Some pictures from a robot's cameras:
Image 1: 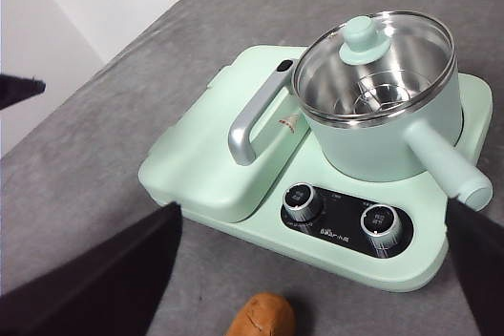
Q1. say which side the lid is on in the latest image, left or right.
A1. right

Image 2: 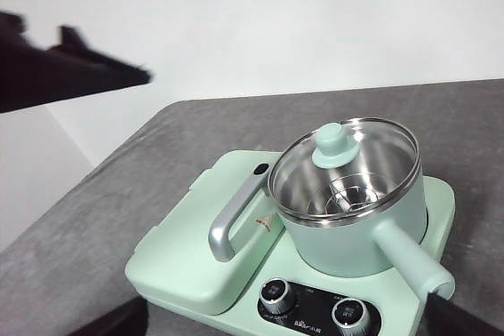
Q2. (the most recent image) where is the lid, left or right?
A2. right

